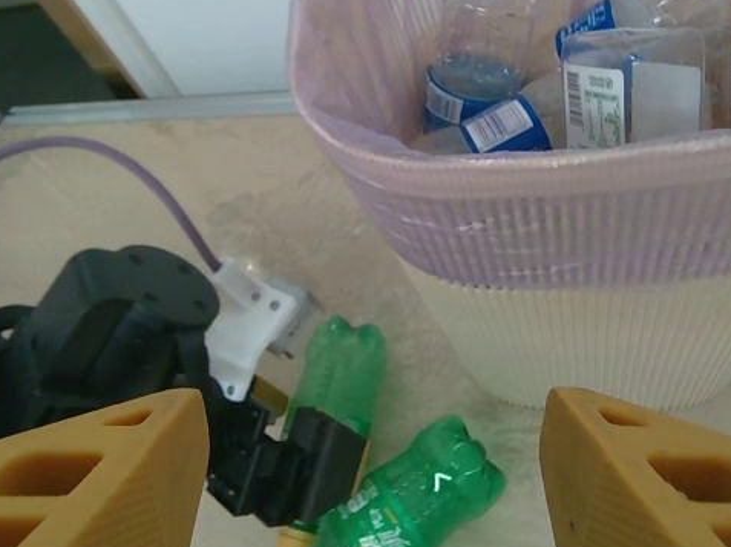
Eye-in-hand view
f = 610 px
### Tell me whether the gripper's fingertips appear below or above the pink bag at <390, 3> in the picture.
below

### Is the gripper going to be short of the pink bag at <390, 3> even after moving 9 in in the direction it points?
yes

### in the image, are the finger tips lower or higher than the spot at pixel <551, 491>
higher

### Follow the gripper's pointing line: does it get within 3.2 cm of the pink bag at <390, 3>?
yes

